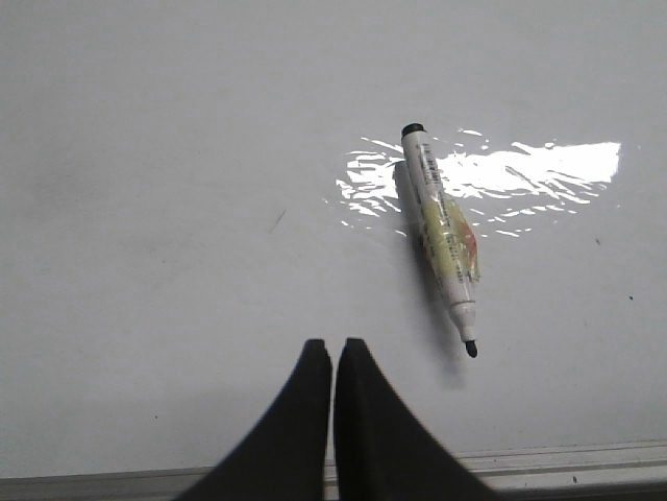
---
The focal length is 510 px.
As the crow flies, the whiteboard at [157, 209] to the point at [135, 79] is 9.5 centimetres.
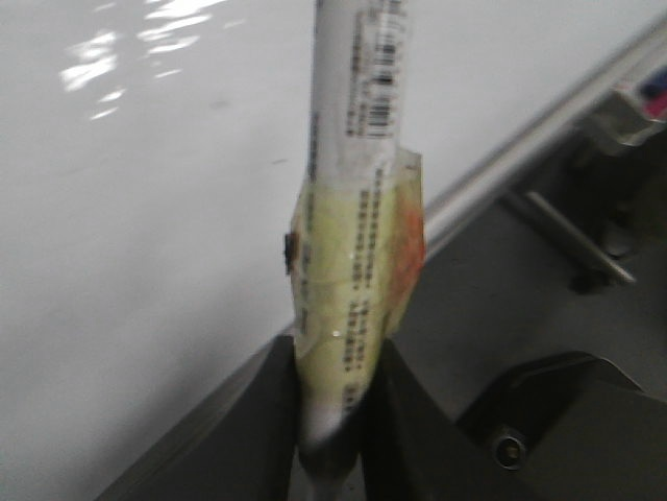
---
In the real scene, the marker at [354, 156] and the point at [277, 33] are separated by 13.3 centimetres, point to point.
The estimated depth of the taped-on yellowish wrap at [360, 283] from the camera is 8.6 centimetres.
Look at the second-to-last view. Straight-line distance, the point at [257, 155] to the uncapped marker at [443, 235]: 12.4 centimetres.
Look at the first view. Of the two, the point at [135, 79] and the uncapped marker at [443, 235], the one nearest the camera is the uncapped marker at [443, 235].
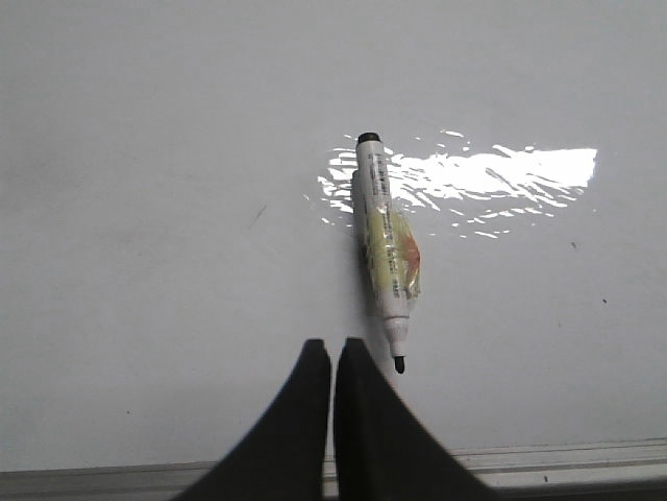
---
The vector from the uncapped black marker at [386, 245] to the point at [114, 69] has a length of 21.0 centimetres.
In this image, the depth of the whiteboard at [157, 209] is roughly 29.6 centimetres.
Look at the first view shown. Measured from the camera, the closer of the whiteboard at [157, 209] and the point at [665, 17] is the whiteboard at [157, 209].
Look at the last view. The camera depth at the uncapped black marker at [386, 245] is 26.3 centimetres.
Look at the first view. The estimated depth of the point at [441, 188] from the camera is 27.5 centimetres.
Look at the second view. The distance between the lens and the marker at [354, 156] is 7.9 centimetres.
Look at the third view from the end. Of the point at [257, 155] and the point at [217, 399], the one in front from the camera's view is the point at [217, 399].
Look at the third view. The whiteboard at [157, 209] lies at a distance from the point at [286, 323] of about 10.0 centimetres.
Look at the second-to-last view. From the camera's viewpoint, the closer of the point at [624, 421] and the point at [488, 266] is the point at [624, 421].
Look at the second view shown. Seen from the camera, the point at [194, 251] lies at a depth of 20.7 centimetres.
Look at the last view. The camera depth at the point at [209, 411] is 25.8 centimetres.
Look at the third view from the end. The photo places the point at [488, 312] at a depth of 27.8 centimetres.
